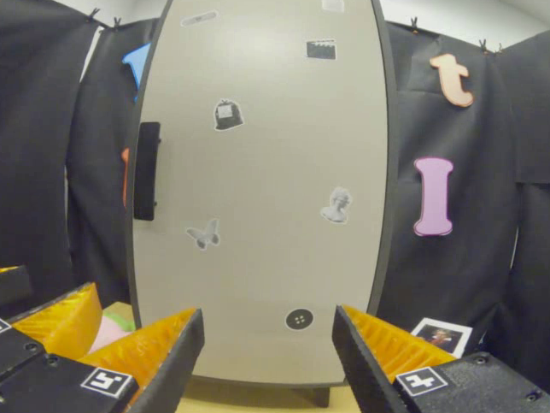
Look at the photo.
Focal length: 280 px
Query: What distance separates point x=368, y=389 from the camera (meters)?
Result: Around 0.077 meters.
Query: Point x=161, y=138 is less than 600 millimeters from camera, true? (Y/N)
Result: Y.
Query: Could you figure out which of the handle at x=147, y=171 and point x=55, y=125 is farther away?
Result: The more distant is point x=55, y=125.
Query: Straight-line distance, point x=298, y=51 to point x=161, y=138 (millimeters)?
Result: They're about 220 millimeters apart.
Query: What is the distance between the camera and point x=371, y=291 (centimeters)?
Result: 31.1 centimeters.
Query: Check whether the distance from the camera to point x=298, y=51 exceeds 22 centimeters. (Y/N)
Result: Y.
